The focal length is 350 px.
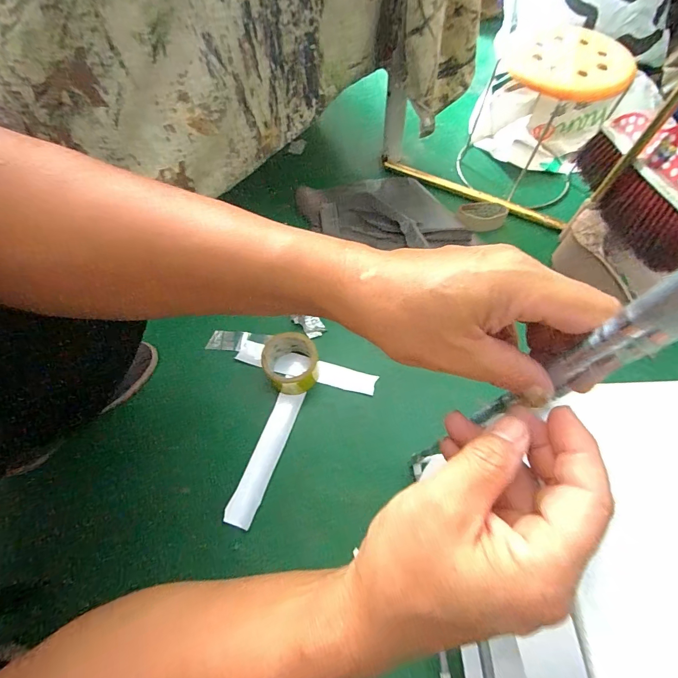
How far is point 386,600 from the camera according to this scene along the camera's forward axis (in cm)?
15.1

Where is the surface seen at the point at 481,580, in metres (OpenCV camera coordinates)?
(0.057, 0.098, 0.140)

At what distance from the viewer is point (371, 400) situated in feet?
1.999

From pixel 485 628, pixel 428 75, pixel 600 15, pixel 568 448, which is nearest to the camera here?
pixel 485 628

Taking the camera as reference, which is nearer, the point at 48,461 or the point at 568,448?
the point at 568,448

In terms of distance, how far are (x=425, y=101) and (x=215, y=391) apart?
62.9 centimetres

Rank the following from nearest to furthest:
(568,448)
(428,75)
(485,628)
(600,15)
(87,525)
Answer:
(485,628)
(568,448)
(87,525)
(428,75)
(600,15)

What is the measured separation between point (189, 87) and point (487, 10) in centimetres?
138.0

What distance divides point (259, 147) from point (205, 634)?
64.5cm

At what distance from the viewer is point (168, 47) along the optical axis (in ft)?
1.442

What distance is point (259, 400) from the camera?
24.10 inches

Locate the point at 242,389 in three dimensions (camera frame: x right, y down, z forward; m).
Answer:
(-0.173, 0.091, 0.628)

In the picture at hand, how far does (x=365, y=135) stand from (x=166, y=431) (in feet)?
2.621

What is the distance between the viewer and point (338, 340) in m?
0.659

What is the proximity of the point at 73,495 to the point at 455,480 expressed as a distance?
0.583 metres

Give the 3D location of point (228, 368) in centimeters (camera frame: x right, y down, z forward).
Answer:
(-20.5, 5.5, 64.6)

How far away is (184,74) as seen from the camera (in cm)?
46.1

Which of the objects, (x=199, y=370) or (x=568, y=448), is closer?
(x=568, y=448)

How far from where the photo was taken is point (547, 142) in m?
0.917

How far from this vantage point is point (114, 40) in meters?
0.413

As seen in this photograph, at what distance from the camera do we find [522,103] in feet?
2.896

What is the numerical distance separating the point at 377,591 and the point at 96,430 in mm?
580

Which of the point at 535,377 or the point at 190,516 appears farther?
the point at 190,516
